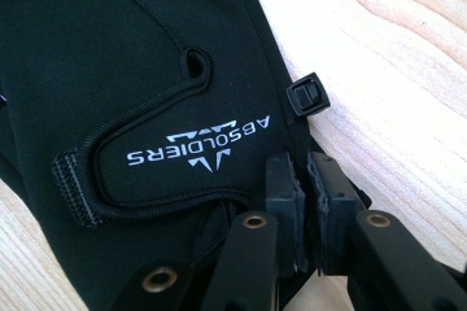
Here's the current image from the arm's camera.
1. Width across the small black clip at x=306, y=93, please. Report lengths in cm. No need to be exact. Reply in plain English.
The small black clip at x=306, y=93 is approximately 1 centimeter in width.
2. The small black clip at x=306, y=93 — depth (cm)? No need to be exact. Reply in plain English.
The z-distance from the camera to the small black clip at x=306, y=93 is 9 centimeters.
